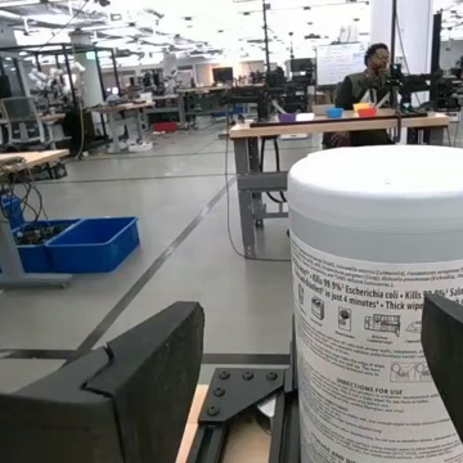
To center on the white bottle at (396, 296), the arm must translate right.
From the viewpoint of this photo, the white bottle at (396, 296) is 172 mm away.
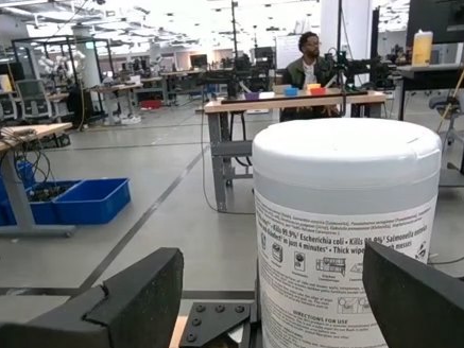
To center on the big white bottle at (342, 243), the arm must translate right.
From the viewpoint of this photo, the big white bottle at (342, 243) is 172 mm away.
